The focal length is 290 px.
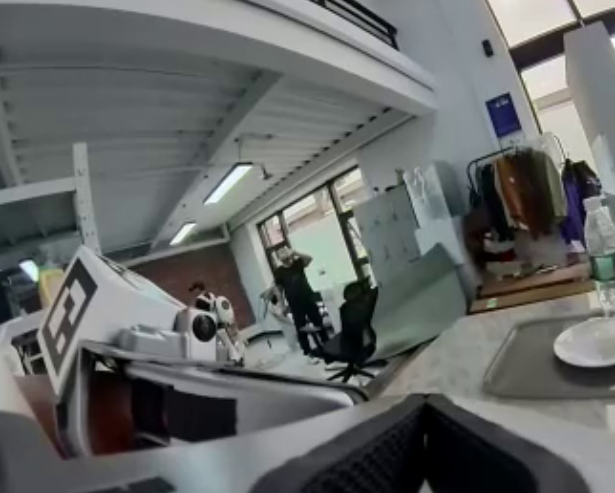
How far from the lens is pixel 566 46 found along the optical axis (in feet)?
3.588

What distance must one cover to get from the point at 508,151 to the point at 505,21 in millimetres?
1780

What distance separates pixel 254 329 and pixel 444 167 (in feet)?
15.499

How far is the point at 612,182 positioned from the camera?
1.114 m

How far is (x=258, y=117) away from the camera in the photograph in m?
3.024

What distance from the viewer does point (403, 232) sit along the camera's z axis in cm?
322.7

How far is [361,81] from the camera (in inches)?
90.12

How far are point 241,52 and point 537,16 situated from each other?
127.76 inches

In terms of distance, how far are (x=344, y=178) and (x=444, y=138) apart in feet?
6.442

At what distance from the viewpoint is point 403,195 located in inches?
123.77

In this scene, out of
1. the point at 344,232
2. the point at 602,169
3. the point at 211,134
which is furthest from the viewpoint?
the point at 344,232

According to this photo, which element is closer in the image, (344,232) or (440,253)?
(440,253)

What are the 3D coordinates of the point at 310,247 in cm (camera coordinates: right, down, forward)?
(4.8, 1.7, 557.3)

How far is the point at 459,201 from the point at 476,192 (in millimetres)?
287

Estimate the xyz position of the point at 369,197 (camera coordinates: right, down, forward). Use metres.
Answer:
(0.819, -0.674, 3.888)

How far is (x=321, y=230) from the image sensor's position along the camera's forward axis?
5.287m

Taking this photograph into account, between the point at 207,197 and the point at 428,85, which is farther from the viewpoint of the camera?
the point at 207,197

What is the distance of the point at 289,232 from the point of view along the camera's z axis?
587.2cm

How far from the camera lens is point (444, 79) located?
2.874 meters

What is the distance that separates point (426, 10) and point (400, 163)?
80.99 inches

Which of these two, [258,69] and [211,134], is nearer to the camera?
[258,69]

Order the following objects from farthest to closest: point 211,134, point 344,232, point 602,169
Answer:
point 344,232, point 211,134, point 602,169

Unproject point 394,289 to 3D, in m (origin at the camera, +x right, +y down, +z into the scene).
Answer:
(0.999, 0.515, 3.292)
